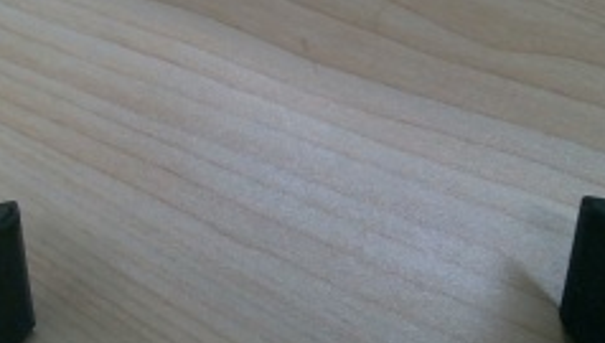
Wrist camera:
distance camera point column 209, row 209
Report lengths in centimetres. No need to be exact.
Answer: 11 centimetres
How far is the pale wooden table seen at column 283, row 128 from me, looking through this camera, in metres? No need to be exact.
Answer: 0.12 metres
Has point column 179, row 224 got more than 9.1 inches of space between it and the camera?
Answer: no
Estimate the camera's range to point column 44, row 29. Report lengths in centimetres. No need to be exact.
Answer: 12 centimetres
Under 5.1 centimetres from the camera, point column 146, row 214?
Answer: no
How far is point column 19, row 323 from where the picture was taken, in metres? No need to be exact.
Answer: 0.08 metres
